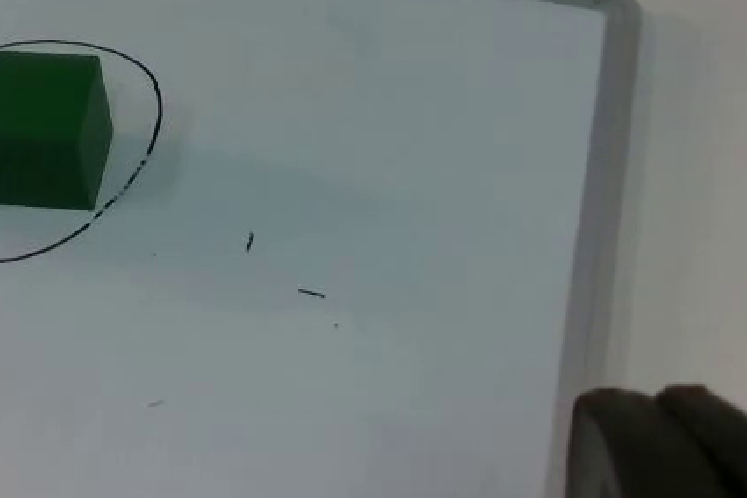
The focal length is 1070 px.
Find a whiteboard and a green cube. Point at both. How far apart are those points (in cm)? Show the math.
Whiteboard: pixel (134, 393), depth ≈ 41.0 cm
Green cube: pixel (41, 127), depth ≈ 43.6 cm
Difference across the image ≈ 11.1 cm
Depth difference = 43.6 − 41.0 = 2.6 cm
Total distance = √(difference across the image² + depth difference²) = √(11.1² + 2.6²) = 11.4 cm
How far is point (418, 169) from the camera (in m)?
0.481
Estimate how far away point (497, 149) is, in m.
0.488
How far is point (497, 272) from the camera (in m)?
0.443
